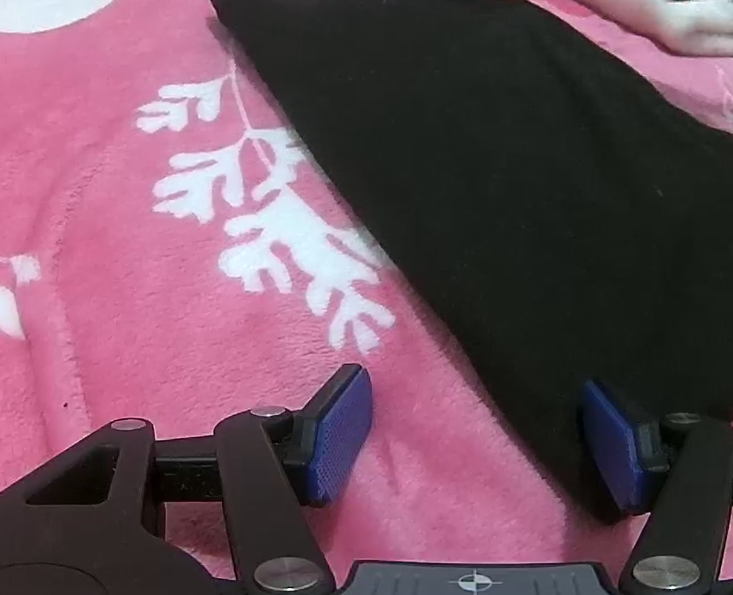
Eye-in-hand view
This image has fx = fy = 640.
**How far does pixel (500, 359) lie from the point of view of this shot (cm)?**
around 16.2 cm

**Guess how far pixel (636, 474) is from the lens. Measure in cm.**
around 9.2 cm

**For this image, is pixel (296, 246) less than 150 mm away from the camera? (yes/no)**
no

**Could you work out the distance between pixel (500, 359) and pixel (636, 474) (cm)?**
around 7.2 cm

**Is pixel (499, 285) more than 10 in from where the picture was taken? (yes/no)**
no

